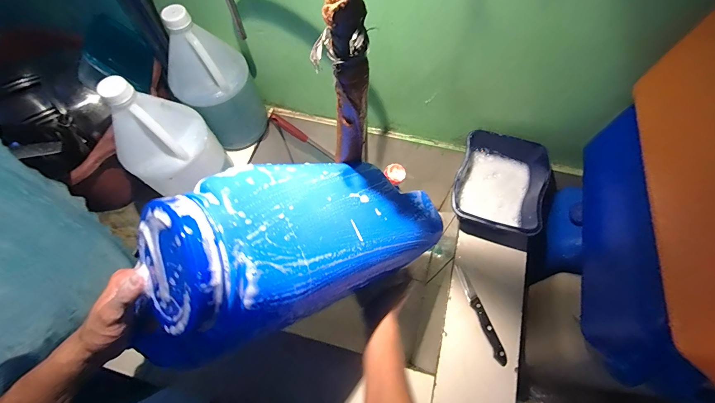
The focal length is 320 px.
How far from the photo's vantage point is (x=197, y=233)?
0.255m

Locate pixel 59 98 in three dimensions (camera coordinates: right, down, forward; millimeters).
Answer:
(-610, -211, 652)

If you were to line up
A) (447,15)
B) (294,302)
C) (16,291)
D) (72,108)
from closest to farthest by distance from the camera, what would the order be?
(294,302)
(16,291)
(447,15)
(72,108)

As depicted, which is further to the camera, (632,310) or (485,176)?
(485,176)

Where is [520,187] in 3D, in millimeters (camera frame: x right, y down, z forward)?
(338, -29, 663)

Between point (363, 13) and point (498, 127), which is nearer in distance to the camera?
point (363, 13)

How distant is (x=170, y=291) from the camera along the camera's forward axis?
0.906 feet

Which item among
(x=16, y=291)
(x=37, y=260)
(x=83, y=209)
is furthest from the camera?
(x=83, y=209)

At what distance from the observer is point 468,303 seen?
594 mm

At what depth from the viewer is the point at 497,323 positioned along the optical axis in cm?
58.2

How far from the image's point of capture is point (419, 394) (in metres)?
0.545

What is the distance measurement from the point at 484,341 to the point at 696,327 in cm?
30.9

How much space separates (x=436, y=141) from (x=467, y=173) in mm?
123

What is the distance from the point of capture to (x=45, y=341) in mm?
371

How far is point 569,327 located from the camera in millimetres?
574

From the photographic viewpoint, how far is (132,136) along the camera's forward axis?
496 millimetres

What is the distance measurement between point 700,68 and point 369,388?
556mm

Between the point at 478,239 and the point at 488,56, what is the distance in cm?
34.5

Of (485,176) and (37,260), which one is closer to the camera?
(37,260)

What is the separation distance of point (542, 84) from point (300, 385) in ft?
2.251

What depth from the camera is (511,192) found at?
661 millimetres

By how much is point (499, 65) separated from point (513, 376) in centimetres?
53.7

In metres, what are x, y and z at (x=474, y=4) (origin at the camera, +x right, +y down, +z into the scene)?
(0.174, -0.293, 0.474)
